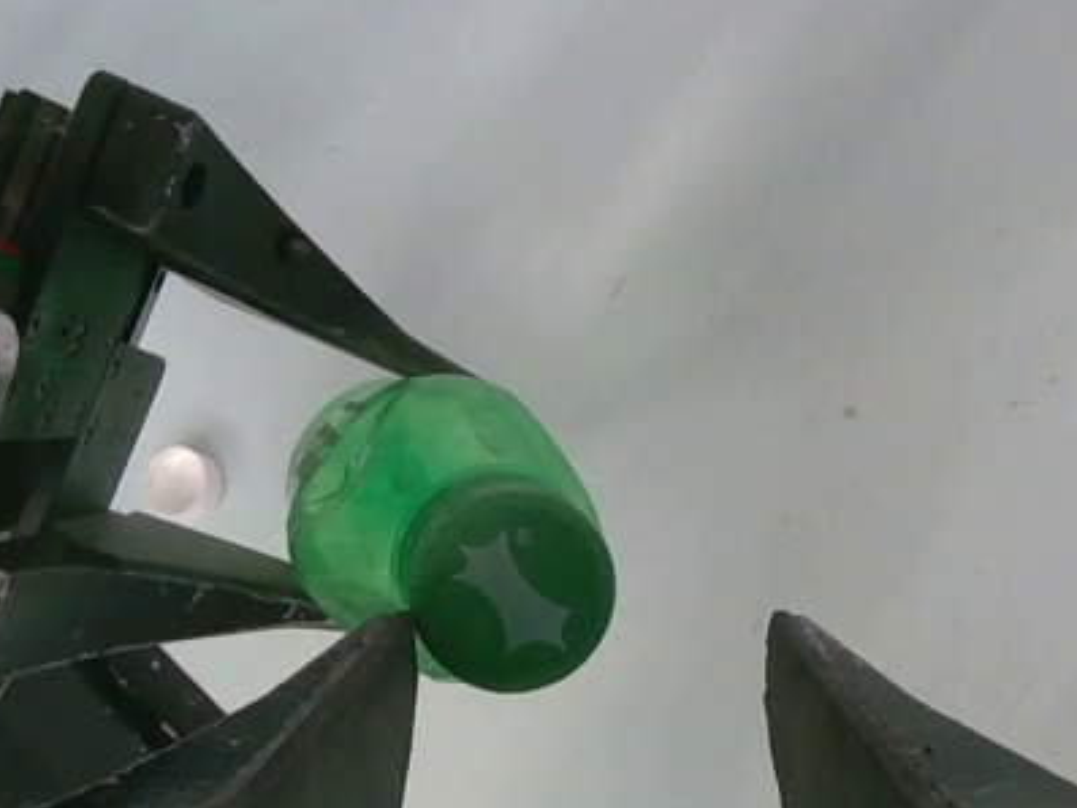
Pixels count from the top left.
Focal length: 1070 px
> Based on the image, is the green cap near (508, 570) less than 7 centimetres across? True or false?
True
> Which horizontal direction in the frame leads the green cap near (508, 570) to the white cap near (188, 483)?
Left
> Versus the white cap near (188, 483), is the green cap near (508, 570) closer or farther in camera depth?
Closer
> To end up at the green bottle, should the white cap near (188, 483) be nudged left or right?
Right
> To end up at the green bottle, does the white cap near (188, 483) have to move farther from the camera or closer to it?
Closer
